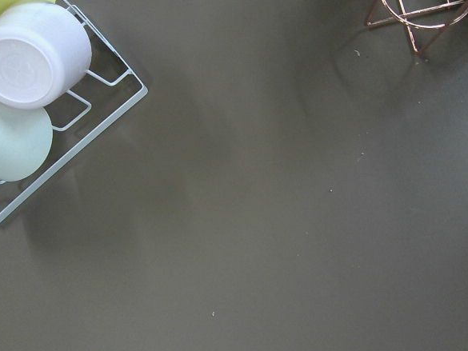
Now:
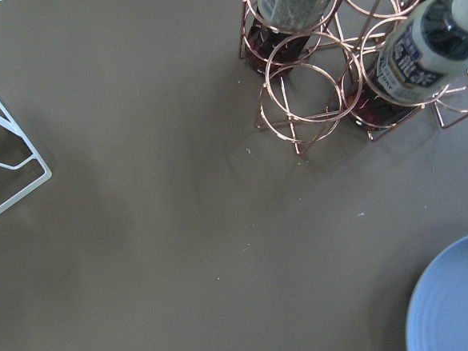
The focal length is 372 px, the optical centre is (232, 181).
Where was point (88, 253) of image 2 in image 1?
[192, 169]
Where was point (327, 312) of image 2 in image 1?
[455, 223]
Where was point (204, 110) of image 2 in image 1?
[305, 11]
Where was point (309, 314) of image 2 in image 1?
[434, 226]
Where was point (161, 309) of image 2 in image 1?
[271, 223]
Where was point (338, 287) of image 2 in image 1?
[466, 197]
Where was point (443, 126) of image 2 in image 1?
out of view
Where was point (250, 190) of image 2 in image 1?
[361, 95]
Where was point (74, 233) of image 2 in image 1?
[176, 149]
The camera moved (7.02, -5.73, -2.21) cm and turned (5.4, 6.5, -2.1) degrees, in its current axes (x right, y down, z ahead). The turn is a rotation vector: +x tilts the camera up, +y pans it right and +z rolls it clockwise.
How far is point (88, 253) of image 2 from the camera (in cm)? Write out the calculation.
Same point in image 1: (192, 169)
Lens distortion: small
Corrected for the turn = (192, 169) rotated by (-5.4, -6.5, 2.1) degrees = (148, 202)
Shift in x = 148 - 88 = 60 px
Pixels from centre = 148 - 232 = -84 px
Depth = (focal length · move right - pixels from centre · move ahead) / shift = (372 · 7.02 - (-84) · (-2.21)) / 60 = (2611.44 - 185.64) / 60 = 2425.8 / 60 = 40.4 cm
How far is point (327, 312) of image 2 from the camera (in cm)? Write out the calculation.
Same point in image 1: (455, 223)
Lens distortion: small
Corrected for the turn = (455, 223) rotated by (-5.4, -6.5, 2.1) degrees = (402, 263)
Shift in x = 402 - 327 = 75 px
Pixels from centre = 402 - 232 = 170 px
Depth = (focal length · move right - pixels from centre · move ahead) / shift = (372 · 7.02 - 170 · (-2.21)) / 75 = (2611.44 - (-375.7)) / 75 = 2987.14 / 75 = 39.8 cm
